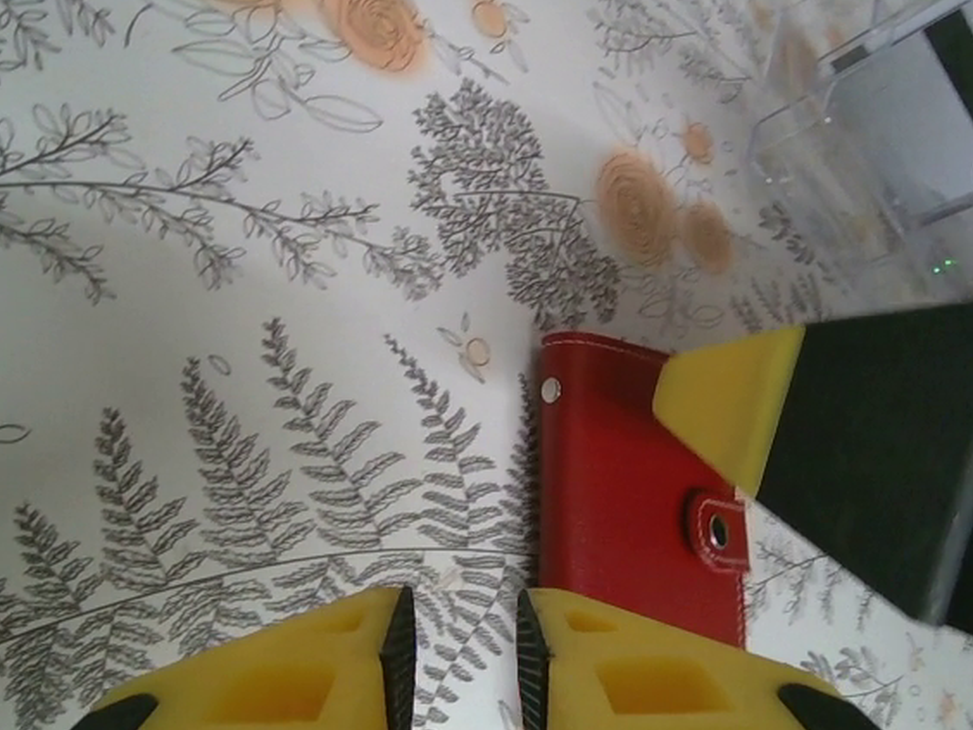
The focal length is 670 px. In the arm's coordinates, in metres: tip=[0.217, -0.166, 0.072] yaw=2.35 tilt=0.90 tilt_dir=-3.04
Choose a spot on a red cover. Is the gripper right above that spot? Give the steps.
Red cover: pixel (642, 527)
Where the gripper would land: (290, 586)
Gap right in the image ≈ 0.091 m
Gap up in the image ≈ 0.010 m
Image right, in the arm's axes = (cos(yaw), sin(yaw)) = (cos(2.35), sin(2.35)) = (-0.703, 0.711)
Image up, in the arm's axes = (-sin(yaw), cos(yaw)) = (-0.711, -0.703)
Move = gap right × image right + gap up × image up = 0.091 × (-0.703, 0.711) + 0.010 × (-0.711, -0.703) = (-0.071, 0.058) m
Target = tip + move = (0.217, -0.166) + (-0.071, 0.058) = (0.146, -0.108) m
Length of the move = √((-0.071)² + 0.058²) = 0.092 m
Lined up (within 0.02 m)? 0.092 ≥ 0.02, so no
